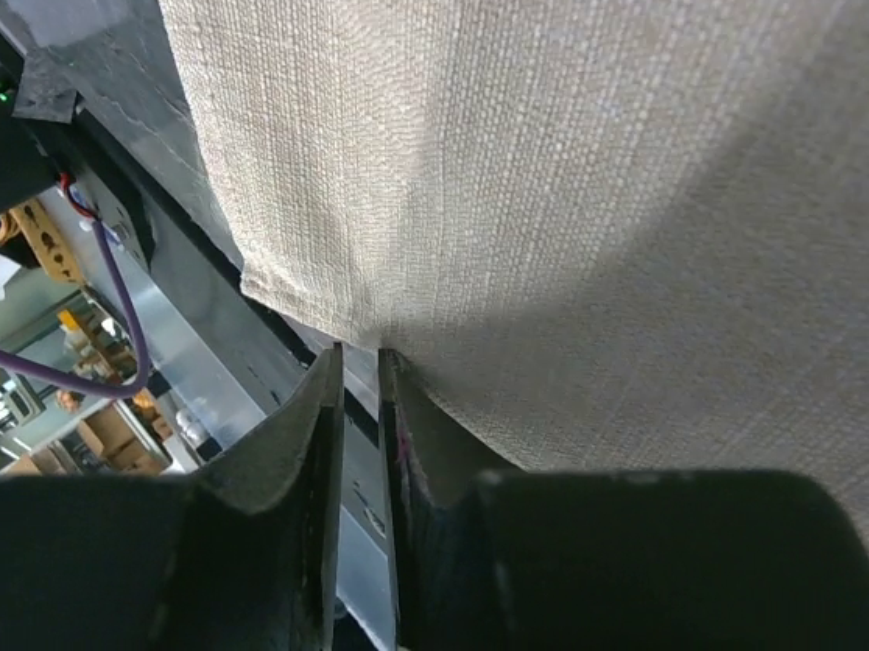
Query: Quick one: lateral offset from the jaws to the cloth seen at <539, 148>?
Result: 1.0 inches right
